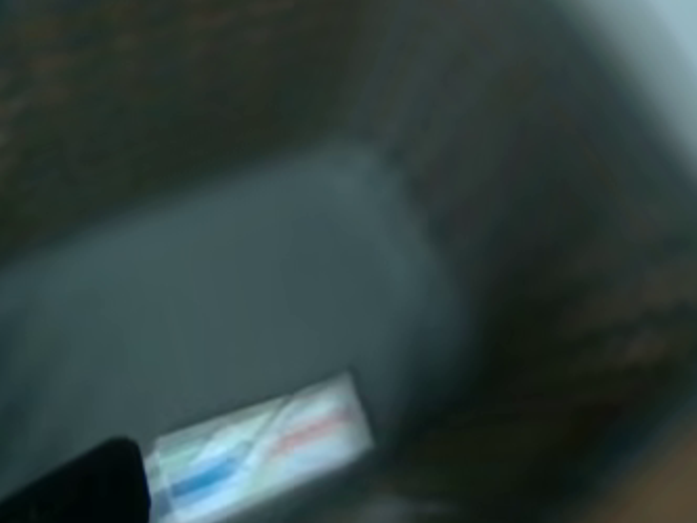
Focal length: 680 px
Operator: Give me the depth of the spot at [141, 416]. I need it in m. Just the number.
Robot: 0.447
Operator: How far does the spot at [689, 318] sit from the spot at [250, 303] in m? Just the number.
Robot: 0.285
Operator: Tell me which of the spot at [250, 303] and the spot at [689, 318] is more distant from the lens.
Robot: spot at [250, 303]
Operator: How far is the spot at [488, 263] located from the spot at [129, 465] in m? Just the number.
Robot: 0.399
